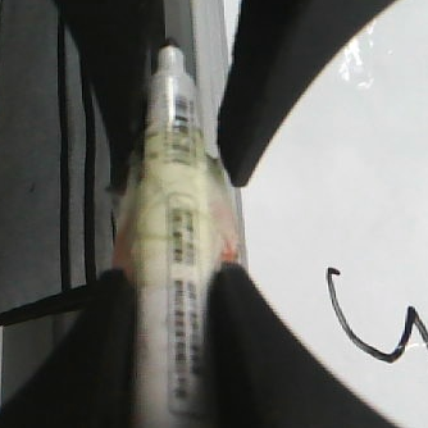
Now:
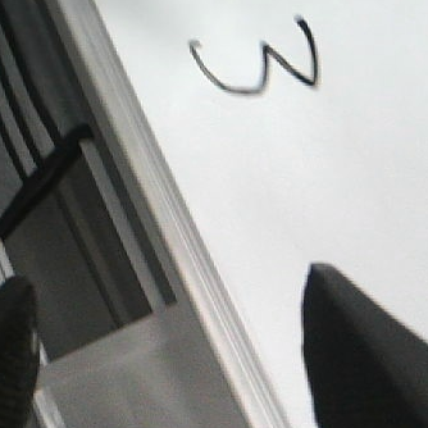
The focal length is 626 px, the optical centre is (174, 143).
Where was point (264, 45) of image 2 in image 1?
[412, 311]
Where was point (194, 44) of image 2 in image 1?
[333, 272]
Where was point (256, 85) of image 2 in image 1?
[390, 349]
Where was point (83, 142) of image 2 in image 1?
hidden
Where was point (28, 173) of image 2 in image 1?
[73, 285]
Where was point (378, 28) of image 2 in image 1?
out of view
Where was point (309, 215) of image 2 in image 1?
out of view
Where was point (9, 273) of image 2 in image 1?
out of view
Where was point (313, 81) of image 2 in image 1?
out of view
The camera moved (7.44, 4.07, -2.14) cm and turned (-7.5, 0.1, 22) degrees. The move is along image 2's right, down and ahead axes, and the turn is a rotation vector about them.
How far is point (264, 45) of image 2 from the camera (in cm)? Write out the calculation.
Same point in image 1: (412, 311)
Lens distortion: small
Without the rotation = (412, 311) rotated by (7.5, -0.1, -22) degrees = (436, 129)
Parallax in x = 436 - 264 = 172 px
Pixels from centre = 436 - 174 = 262 px
Depth = (focal length * move right - pixels from centre * move ahead) / parallax = (626 * 7.44 - 262 * (-2.14)) / 172 = (4657.44 - (-560.68)) / 172 = 5218.12 / 172 = 30.3 cm
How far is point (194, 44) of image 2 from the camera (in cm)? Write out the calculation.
Same point in image 1: (333, 272)
Lens distortion: small
Without the rotation = (333, 272) rotated by (7.5, -0.1, -22) degrees = (351, 123)
Parallax in x = 351 - 194 = 157 px
Pixels from centre = 351 - 174 = 177 px
Depth = (focal length * move right - pixels from centre * move ahead) / parallax = (626 * 7.44 - 177 * (-2.14)) / 157 = (4657.44 - (-378.78)) / 157 = 5036.22 / 157 = 32.1 cm
